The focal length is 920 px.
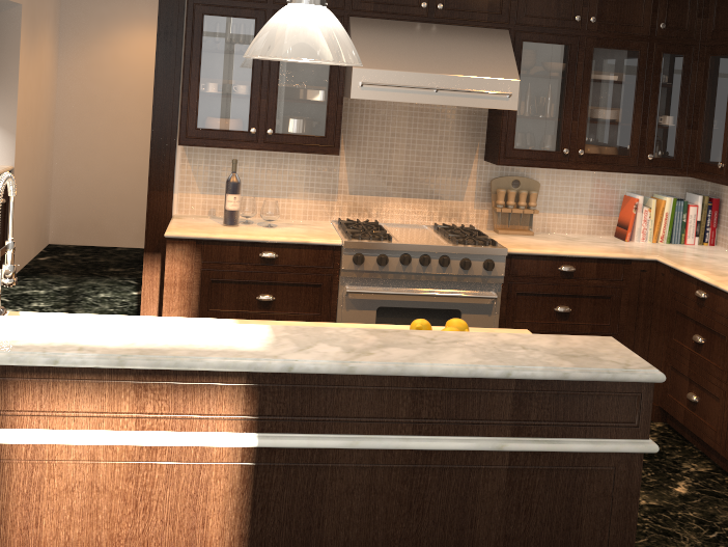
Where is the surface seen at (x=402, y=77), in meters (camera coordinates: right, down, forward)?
(0.21, -1.05, 4.83)

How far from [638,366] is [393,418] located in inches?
25.4

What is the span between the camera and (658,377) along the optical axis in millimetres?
2374

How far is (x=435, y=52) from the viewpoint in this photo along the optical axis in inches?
195

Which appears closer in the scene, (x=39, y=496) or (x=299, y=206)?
(x=39, y=496)

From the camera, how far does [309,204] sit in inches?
217

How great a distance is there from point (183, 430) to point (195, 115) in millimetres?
3074

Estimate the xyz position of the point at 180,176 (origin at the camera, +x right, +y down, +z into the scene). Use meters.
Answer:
(-1.08, -0.57, 5.38)

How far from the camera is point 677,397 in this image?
16.6 feet

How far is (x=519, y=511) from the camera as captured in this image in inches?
95.6

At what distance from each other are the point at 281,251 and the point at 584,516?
2.78m

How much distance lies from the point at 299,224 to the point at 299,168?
0.35m

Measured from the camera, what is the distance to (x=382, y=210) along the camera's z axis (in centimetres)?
558

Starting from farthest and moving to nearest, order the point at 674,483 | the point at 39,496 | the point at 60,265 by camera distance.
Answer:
1. the point at 60,265
2. the point at 674,483
3. the point at 39,496

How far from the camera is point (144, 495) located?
2.28m

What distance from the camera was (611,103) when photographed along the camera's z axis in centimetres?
533

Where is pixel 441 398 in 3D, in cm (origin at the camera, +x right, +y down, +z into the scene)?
(19, 30, 234)

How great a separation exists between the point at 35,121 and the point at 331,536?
6.33 metres

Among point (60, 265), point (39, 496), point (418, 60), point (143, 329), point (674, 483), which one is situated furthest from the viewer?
point (60, 265)

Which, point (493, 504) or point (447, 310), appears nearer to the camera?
point (493, 504)

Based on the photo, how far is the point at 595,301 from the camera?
207 inches

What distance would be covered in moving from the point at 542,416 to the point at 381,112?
3.36m

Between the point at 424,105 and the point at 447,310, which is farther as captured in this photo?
the point at 424,105
